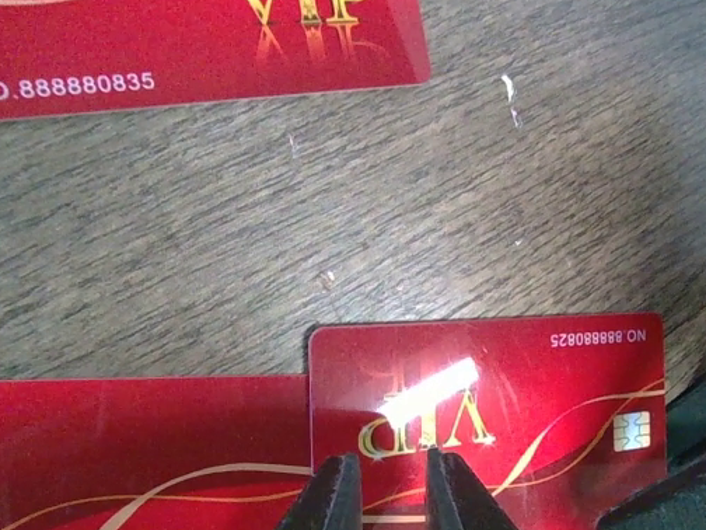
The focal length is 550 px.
Q1. Looking at this photo, what's the depth of pixel (339, 432)? I need it in millimeters.
A1. 102 millimeters.

Q2. Which is nearer to us in this shot, pixel (518, 119) or pixel (112, 255)?
A2. Pixel (112, 255).

Q3. Please report the distance between the lens and pixel (209, 405). I need it in millimeters.
A3. 96 millimeters.

